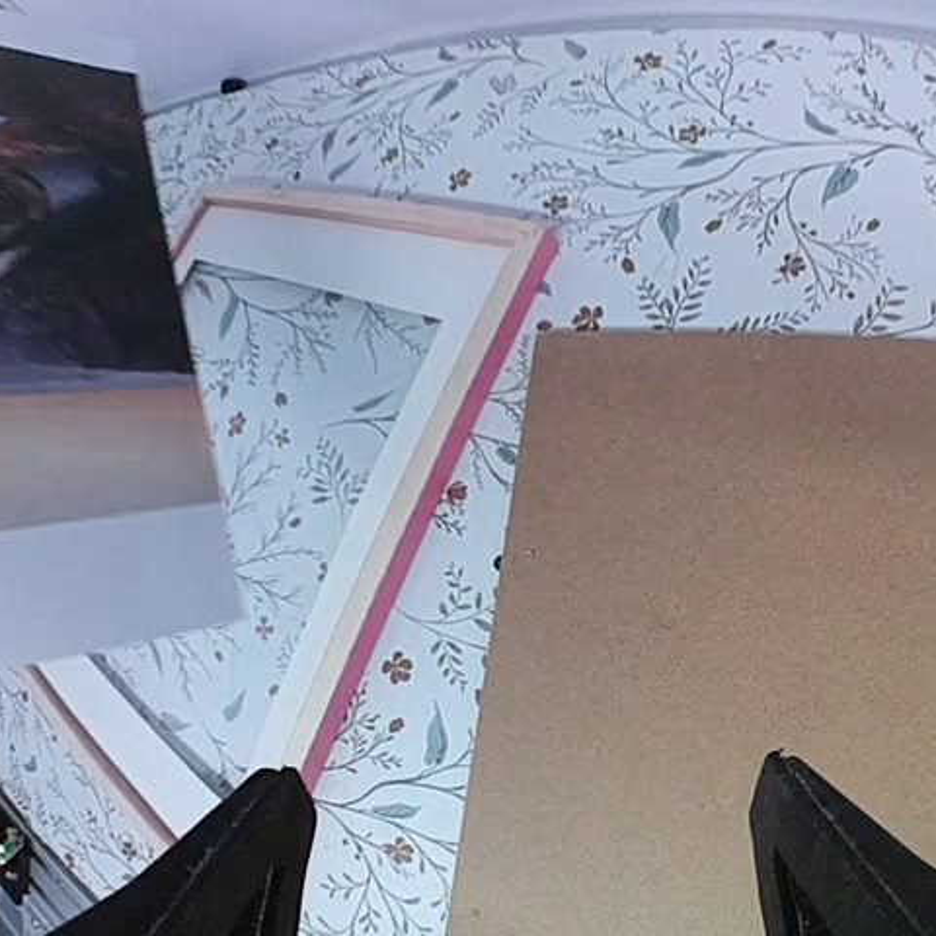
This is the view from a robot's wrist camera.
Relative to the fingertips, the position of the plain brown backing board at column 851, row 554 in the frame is higher.
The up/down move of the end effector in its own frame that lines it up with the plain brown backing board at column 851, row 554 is 5.6cm down.
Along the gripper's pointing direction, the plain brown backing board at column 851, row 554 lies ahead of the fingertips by 15.2cm.
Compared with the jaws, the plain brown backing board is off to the right.
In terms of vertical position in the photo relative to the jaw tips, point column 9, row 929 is further down.
